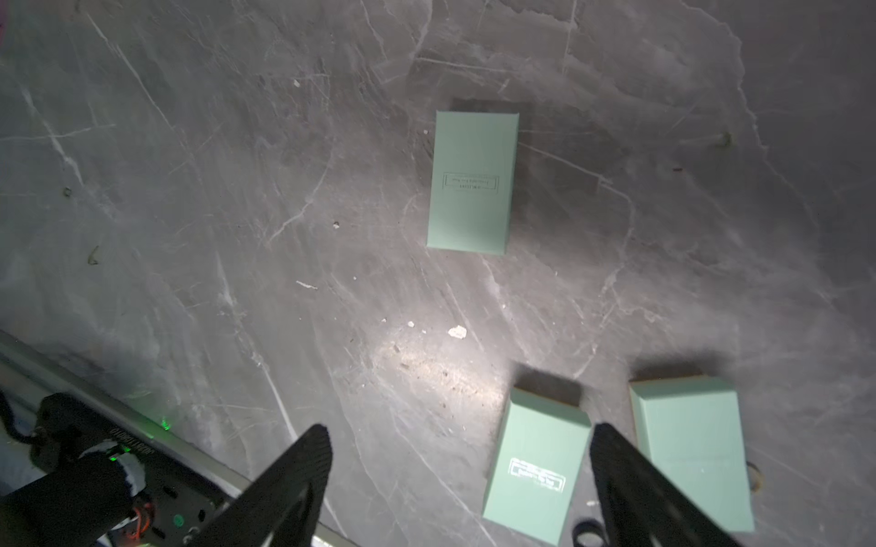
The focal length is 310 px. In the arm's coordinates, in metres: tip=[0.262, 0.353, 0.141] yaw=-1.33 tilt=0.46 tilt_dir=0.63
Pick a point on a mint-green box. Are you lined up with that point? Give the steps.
Mint-green box: at (545, 428)
Spot straight below the gripper: (486, 335)
Error right in the image ≈ 0.040 m
Error up in the image ≈ -0.047 m
Image right, in the arm's axes = (cos(yaw), sin(yaw)) = (cos(-1.33), sin(-1.33)) = (0.238, -0.971)
Image up, in the arm's axes = (-sin(yaw), cos(yaw)) = (0.971, 0.238)
Move = error right · image right + error up · image up = 0.040 · (0.238, -0.971) + (-0.047) · (0.971, 0.238) = (-0.036, -0.050) m
Target = tip + move = (0.262, 0.353) + (-0.036, -0.050) = (0.226, 0.303) m
Distance to move = √((-0.036)² + (-0.050)²) = 0.062 m
Lined up (within 0.02 m)? 0.062 ≥ 0.02, so no
